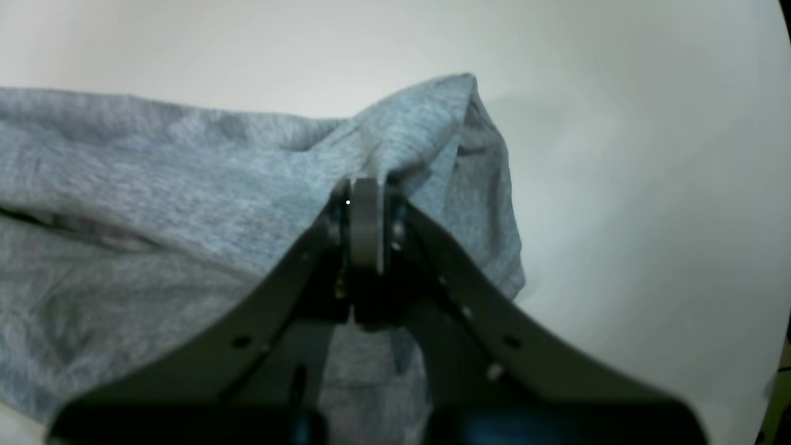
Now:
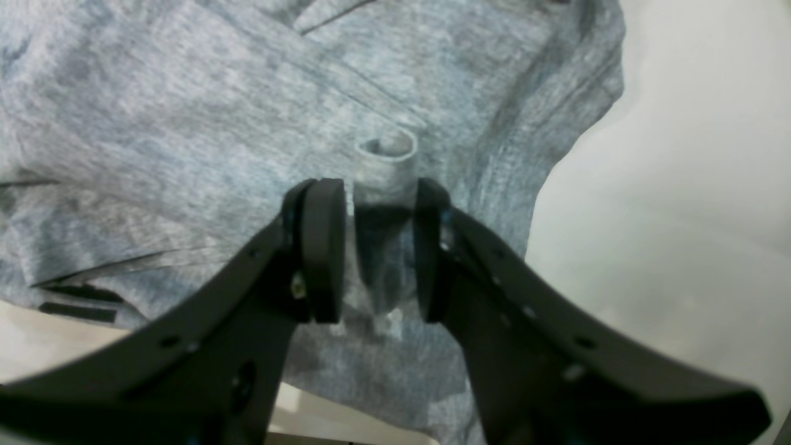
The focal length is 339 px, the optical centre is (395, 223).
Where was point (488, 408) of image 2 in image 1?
on the gripper
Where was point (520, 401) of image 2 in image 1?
on the gripper
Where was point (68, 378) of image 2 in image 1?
on the gripper
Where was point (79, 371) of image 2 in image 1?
on the gripper
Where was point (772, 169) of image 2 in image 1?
[651, 326]
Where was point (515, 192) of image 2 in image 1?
hidden
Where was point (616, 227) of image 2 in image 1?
hidden
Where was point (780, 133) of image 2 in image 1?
[651, 300]
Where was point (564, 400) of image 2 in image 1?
on the gripper
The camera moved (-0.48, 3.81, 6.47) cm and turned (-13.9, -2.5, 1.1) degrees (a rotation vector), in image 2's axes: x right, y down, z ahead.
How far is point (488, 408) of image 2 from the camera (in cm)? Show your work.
In image 1: it moves with the camera, so can't triangulate
Estimated depth ≈ 7.7 cm
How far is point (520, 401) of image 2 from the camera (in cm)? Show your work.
In image 1: it moves with the camera, so can't triangulate
Estimated depth ≈ 6.3 cm
